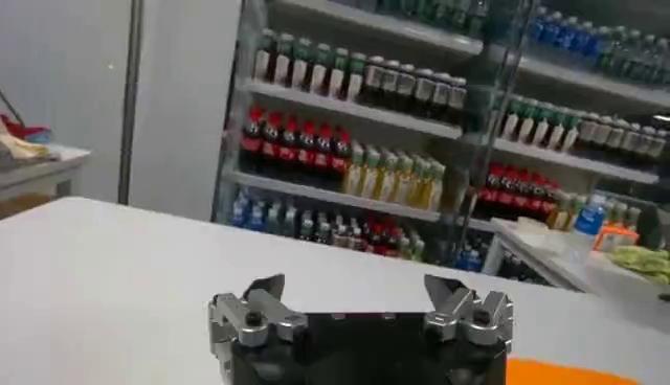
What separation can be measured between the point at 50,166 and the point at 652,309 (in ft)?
4.80

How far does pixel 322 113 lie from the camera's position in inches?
64.91

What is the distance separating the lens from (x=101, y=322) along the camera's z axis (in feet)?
1.23

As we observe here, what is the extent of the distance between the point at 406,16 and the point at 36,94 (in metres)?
1.91

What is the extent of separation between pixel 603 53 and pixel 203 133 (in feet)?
6.38

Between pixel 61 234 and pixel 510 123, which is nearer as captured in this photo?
pixel 61 234

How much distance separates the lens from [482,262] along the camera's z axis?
5.105 ft

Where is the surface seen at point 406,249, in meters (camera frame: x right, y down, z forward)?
(0.308, 0.230, 1.509)

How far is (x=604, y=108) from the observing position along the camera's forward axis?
1.65 metres

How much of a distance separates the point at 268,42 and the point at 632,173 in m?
1.71

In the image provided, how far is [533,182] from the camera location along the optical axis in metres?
1.55

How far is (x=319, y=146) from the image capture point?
1400 mm

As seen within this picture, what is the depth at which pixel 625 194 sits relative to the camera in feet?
5.72

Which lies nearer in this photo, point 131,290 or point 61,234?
point 131,290

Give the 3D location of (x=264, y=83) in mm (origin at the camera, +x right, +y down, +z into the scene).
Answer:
(-275, -435, 1321)

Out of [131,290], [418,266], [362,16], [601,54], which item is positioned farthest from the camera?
[601,54]

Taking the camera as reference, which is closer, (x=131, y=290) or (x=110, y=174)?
(x=131, y=290)

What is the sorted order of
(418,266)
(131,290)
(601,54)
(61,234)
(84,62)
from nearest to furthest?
1. (131,290)
2. (61,234)
3. (418,266)
4. (601,54)
5. (84,62)

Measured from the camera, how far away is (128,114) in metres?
1.85

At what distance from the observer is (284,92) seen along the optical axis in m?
1.33

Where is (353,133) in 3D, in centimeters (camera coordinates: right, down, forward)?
(8.4, -31.2, 170.3)

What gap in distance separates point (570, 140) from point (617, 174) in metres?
0.29

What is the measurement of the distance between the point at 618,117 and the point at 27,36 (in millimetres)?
2948
